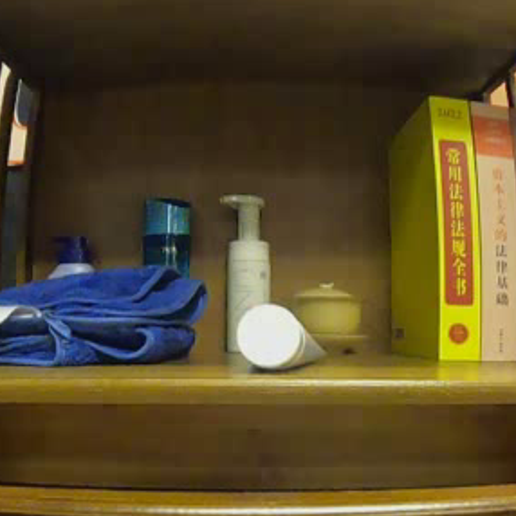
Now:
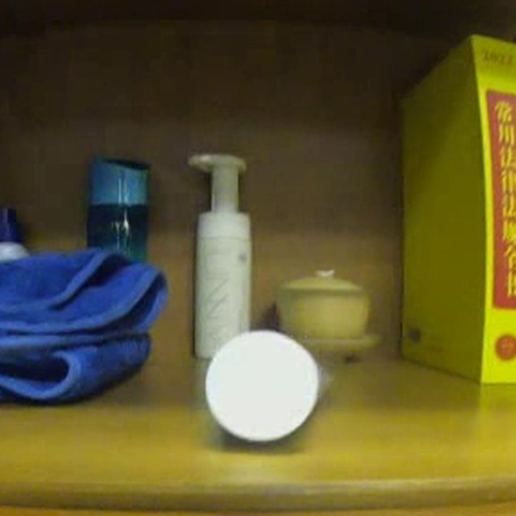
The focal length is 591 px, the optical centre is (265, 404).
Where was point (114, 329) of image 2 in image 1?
[174, 318]
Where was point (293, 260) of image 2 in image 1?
[302, 276]
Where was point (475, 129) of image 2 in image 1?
[431, 170]
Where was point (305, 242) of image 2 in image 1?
[312, 262]
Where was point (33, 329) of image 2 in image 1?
[122, 313]
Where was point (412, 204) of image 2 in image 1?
[395, 231]
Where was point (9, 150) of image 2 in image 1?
[78, 189]
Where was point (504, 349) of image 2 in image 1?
[456, 335]
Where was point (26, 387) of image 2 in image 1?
[115, 351]
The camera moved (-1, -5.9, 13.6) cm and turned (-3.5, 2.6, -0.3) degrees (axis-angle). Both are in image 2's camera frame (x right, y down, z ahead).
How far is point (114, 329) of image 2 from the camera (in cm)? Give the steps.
In image 1: (174, 318)
Lens distortion: too large to triangulate
Depth ≈ 31.3 cm
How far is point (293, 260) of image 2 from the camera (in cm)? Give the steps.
In image 1: (302, 276)
Lens distortion: too large to triangulate
Depth ≈ 50.8 cm
